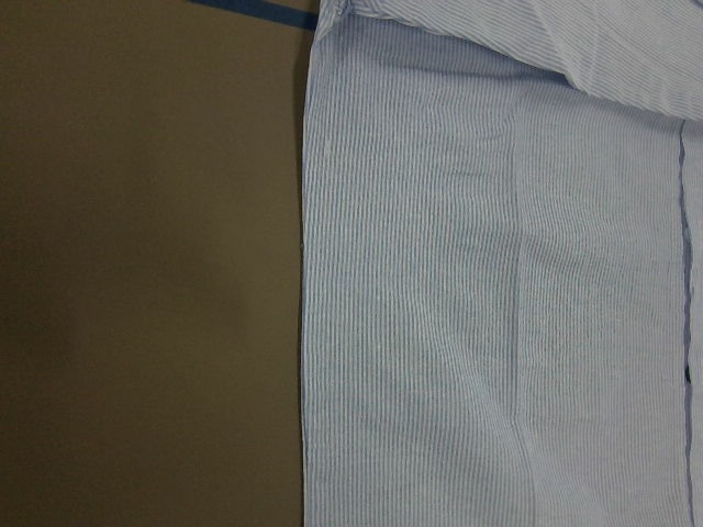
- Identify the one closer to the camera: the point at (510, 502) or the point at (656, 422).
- the point at (510, 502)
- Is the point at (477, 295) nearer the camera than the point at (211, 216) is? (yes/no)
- no
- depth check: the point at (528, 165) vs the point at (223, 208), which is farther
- the point at (528, 165)
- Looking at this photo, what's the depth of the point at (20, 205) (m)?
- 0.232 meters
